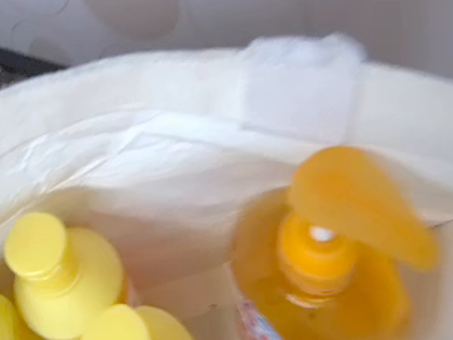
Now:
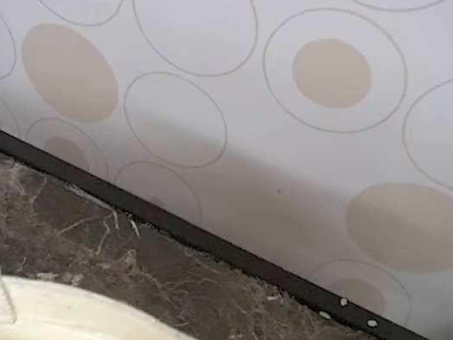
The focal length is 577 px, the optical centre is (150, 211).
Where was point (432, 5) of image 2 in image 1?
out of view
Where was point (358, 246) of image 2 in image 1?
out of view
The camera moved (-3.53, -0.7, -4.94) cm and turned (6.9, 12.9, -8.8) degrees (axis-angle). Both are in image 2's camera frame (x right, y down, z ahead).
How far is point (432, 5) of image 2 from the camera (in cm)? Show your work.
Same point in image 1: out of view, so can't triangulate
Depth by eye ≈ 35.3 cm
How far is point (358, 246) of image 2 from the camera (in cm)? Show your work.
Same point in image 1: out of view, so can't triangulate
Depth by eye ≈ 53.7 cm
